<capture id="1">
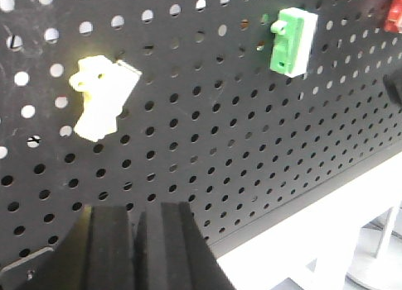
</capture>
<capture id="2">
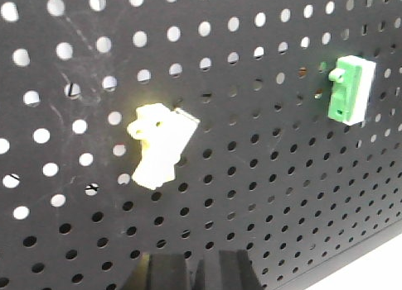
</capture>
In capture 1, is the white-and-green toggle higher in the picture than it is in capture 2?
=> Yes.
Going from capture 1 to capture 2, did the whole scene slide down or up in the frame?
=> Down.
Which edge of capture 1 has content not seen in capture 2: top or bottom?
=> Bottom.
